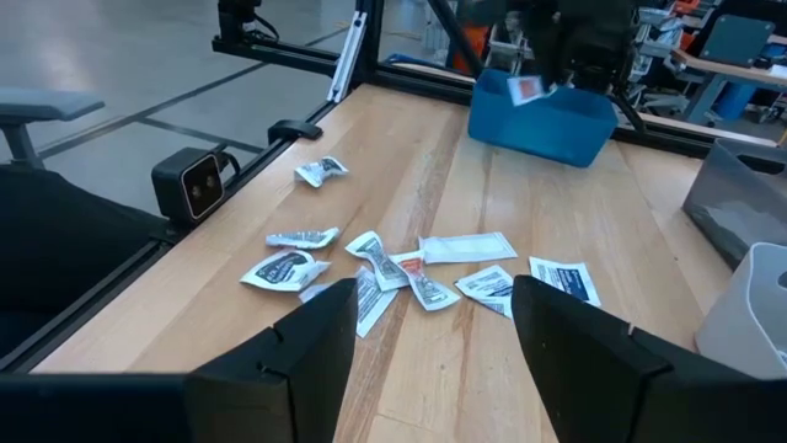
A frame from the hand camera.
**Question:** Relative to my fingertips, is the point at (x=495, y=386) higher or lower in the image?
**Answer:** lower

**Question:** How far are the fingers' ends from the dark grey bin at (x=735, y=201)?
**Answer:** 43.0 cm

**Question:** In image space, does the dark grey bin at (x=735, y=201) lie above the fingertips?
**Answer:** yes

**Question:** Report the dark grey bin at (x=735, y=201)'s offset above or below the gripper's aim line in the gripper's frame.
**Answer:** 6.2 cm down

